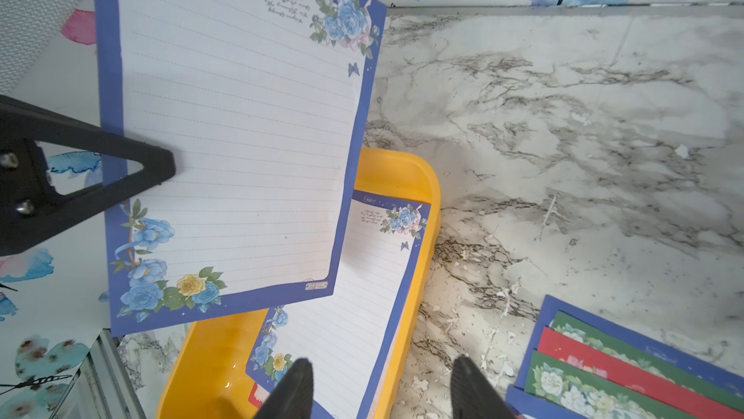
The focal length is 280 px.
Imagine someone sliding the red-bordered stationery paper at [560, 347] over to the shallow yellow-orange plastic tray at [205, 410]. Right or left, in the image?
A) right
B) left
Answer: B)
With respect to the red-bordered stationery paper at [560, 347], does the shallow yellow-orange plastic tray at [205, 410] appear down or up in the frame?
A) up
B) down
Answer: B)
